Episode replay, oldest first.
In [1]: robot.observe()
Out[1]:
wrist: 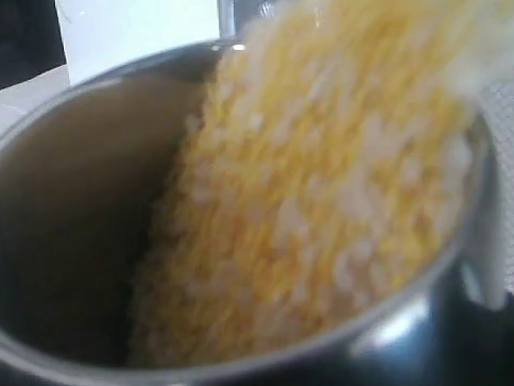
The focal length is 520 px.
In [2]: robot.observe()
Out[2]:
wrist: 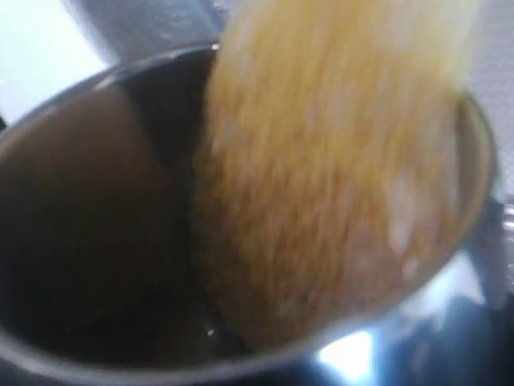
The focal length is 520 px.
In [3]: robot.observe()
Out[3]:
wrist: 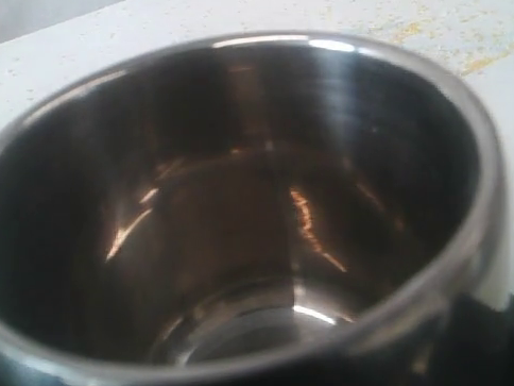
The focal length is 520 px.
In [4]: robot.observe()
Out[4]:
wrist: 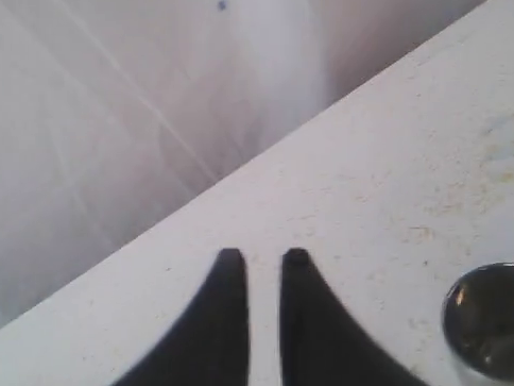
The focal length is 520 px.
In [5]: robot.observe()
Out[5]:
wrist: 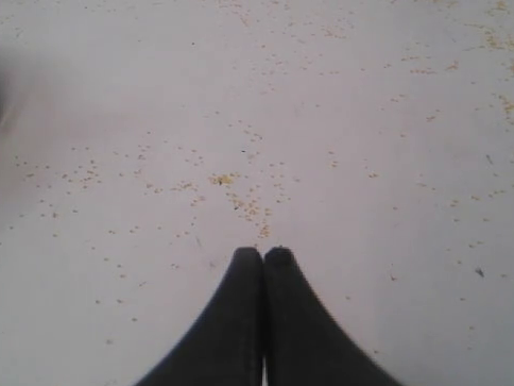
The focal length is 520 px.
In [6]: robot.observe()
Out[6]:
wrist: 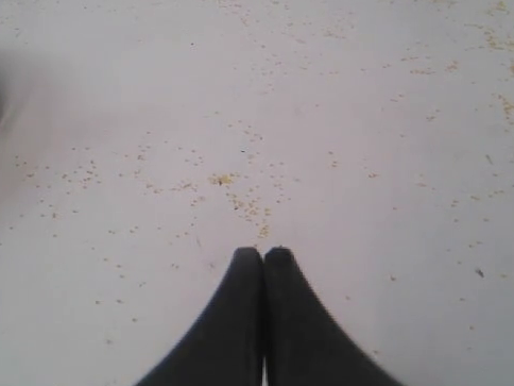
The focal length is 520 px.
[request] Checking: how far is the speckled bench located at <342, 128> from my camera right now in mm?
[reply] 324mm.
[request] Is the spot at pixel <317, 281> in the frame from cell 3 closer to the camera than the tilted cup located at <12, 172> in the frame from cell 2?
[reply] Nope.
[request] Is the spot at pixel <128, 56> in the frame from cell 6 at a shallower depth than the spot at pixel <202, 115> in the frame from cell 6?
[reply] Nope.
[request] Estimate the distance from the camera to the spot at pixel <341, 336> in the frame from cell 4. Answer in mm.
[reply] 81mm.
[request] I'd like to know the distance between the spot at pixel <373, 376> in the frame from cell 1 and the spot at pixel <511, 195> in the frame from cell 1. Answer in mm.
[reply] 126mm.
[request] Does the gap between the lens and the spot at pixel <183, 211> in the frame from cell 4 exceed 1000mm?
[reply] Nope.
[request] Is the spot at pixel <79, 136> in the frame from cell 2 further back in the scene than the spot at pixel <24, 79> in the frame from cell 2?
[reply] Nope.
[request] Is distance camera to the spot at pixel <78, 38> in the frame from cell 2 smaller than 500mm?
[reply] Yep.
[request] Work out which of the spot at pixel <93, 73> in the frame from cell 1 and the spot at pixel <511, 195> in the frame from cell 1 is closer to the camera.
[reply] The spot at pixel <511, 195> in the frame from cell 1.
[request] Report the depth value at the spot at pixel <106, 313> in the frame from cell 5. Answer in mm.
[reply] 252mm.
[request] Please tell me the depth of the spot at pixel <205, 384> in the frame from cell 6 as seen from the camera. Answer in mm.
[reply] 70mm.
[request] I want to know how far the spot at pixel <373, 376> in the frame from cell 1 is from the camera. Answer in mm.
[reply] 65mm.
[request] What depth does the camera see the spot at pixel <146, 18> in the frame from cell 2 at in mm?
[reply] 181mm.
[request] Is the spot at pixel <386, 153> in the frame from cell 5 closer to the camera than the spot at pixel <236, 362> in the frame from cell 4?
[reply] Nope.
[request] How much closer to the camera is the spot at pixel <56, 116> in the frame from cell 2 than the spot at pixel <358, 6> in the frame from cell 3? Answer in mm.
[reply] 221mm.
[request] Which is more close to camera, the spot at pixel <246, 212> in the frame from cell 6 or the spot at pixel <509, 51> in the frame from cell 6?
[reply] The spot at pixel <246, 212> in the frame from cell 6.
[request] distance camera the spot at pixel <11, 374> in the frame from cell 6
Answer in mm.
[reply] 236mm.
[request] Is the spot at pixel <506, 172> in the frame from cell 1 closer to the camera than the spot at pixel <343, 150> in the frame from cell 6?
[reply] Yep.
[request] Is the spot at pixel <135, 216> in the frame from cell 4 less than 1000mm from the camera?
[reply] Yep.
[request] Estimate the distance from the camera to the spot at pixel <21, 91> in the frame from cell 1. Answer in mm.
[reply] 690mm.
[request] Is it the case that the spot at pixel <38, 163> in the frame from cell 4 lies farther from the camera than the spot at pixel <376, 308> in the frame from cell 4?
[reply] Yep.
